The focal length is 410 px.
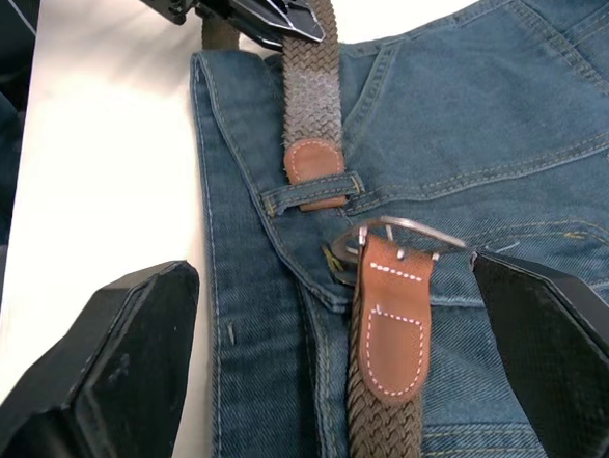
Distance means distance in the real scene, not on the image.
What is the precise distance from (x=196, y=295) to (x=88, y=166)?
6.91 inches

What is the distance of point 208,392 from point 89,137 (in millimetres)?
179

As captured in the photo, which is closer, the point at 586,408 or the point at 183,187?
the point at 586,408

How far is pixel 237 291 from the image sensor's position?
178 mm

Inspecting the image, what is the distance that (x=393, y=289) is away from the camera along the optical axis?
0.463 ft

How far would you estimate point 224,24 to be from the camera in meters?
0.246

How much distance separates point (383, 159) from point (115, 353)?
192mm

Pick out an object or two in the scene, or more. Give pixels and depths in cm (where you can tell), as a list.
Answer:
- buckle [395, 236]
- braided belt [311, 69]: 22.1 cm

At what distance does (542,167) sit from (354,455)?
0.191 m

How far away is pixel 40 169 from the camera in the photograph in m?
0.238

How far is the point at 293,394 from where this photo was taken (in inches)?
6.04

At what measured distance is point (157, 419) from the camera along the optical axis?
7.0 centimetres

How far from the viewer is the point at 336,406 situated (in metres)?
0.134

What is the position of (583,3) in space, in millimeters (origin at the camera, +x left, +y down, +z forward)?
(-204, -165, 292)

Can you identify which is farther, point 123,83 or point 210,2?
point 123,83

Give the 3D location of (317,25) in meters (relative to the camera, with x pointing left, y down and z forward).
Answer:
(-0.008, -0.113, 0.225)

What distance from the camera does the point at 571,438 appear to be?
65 mm
